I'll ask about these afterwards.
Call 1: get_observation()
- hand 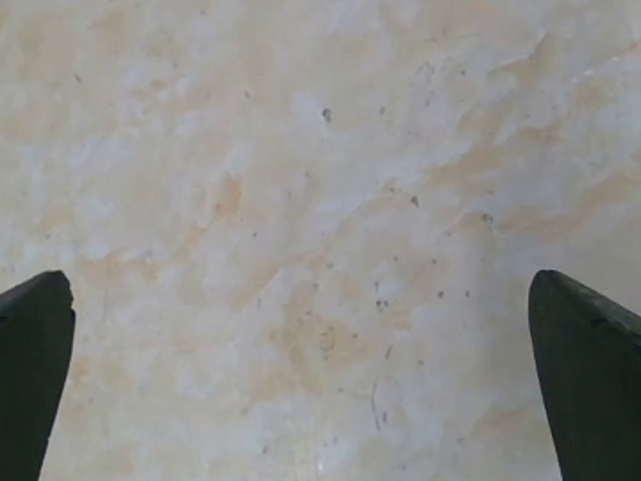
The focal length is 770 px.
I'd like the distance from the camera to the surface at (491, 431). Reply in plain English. 27.1 cm.
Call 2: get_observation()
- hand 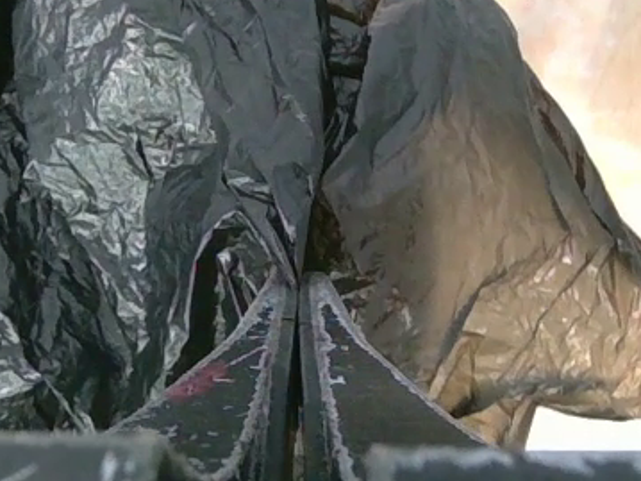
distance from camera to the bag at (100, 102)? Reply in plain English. I'd say 17.1 cm.
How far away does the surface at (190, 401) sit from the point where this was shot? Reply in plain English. It's about 8.6 cm away.
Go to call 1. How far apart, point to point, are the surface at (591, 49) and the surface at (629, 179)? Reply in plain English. Somewhere around 5.0 cm.
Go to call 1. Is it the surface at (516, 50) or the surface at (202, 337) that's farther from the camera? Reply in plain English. It's the surface at (202, 337).
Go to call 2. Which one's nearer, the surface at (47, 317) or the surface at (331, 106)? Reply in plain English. The nearer one is the surface at (331, 106).
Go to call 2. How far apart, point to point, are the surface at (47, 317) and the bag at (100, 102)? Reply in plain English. My estimate is 6.1 cm.
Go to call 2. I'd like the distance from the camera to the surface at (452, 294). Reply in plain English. 17.4 cm.
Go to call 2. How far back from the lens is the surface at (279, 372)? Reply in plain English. Somewhere near 9.8 cm.
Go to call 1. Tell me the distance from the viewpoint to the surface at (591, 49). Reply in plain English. Depth: 27.2 cm.
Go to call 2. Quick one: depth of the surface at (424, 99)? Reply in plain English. Looks like 17.3 cm.
